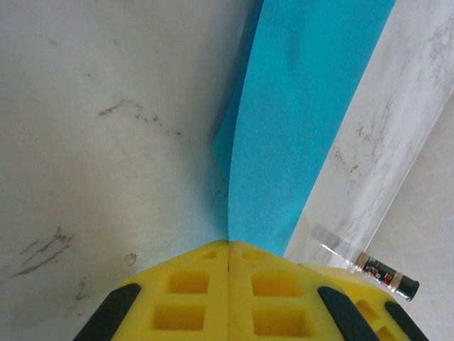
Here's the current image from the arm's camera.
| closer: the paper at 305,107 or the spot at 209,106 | spot at 209,106 |
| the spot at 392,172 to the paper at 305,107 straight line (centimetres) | 35.3 |
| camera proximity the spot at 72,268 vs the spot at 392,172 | spot at 72,268 |
